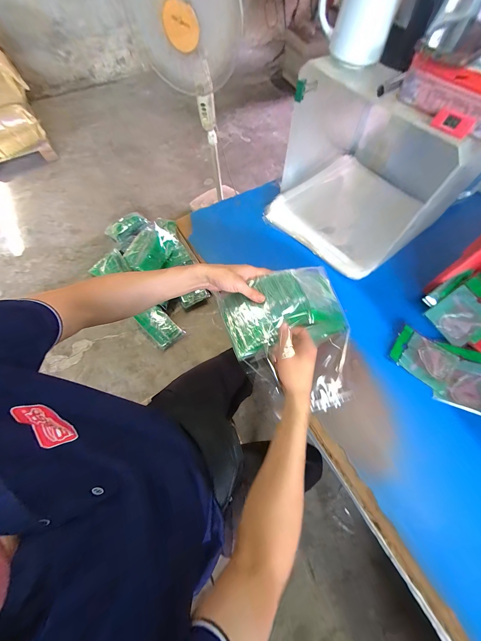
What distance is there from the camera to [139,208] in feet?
5.865

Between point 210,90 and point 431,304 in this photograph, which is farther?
point 210,90

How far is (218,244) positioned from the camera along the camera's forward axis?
691 millimetres

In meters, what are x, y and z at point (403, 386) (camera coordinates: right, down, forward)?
(0.342, 0.140, 0.451)

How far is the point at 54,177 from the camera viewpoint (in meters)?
2.018

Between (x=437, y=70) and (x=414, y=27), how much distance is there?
14.2 centimetres

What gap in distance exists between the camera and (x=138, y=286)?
439 mm

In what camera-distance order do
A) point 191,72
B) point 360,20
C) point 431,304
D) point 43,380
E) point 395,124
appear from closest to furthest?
point 43,380
point 360,20
point 431,304
point 395,124
point 191,72

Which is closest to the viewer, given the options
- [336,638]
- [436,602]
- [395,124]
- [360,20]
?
[436,602]

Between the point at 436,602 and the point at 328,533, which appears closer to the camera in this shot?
the point at 436,602

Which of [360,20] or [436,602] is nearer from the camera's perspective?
[436,602]

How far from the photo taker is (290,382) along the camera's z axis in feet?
1.201

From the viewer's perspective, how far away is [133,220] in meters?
1.655

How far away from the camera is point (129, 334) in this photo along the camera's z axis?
1337mm

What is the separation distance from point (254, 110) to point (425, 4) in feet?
7.378

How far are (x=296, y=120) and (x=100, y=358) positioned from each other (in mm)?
1332

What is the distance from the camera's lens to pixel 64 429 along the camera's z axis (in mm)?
256

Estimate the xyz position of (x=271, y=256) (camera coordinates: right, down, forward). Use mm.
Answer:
(91, -174, 644)

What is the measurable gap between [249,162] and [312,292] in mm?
1946

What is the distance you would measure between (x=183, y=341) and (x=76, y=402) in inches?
40.39

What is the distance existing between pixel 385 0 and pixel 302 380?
0.606 m

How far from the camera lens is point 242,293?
1.528ft

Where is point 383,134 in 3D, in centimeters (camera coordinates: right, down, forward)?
(39.7, -50.8, 64.2)
